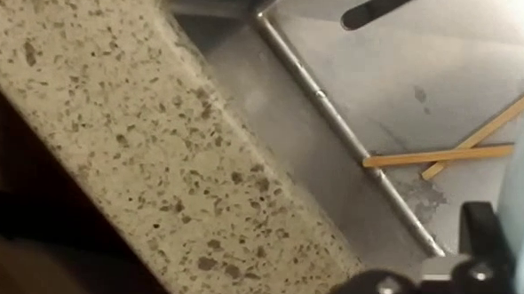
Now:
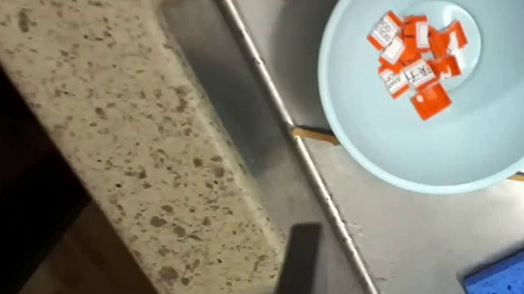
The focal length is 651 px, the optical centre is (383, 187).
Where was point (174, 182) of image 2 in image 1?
[215, 208]
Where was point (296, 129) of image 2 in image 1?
[373, 158]
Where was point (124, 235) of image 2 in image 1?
[173, 289]
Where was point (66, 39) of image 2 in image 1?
[74, 62]
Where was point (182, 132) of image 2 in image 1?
[212, 144]
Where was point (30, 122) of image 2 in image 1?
hidden
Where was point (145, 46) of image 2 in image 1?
[154, 49]
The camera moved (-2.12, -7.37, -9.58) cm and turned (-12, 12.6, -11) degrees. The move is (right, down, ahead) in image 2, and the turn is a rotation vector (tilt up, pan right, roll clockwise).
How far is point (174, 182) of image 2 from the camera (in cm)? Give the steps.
Match in image 1: (215, 208)
Lens distortion: small
With the camera's turn undone = (215, 208) rotated by (12, -12.6, 11) degrees = (58, 15)
Shift in y = 15 - 182 = -167 px
Pixels from centre = 15 - 187 = -172 px
Depth = (focal length * move down - pixels from centre * move ahead) / shift = (651 * (-7.37) - (-172) * (-9.58)) / (-167) = (-4797.87 - 1647.76) / (-167) = -6445.63 / (-167) = 38.6 cm
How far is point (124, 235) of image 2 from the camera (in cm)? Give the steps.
Match in image 1: (173, 289)
Lens distortion: small
With the camera's turn undone = (173, 289) rotated by (12, -12.6, 11) degrees = (-2, 95)
Shift in y = 95 - 235 = -140 px
Pixels from centre = 95 - 187 = -92 px
Depth = (focal length * move down - pixels from centre * move ahead) / shift = (651 * (-7.37) - (-92) * (-9.58)) / (-140) = (-4797.87 - 881.36) / (-140) = -5679.23 / (-140) = 40.6 cm
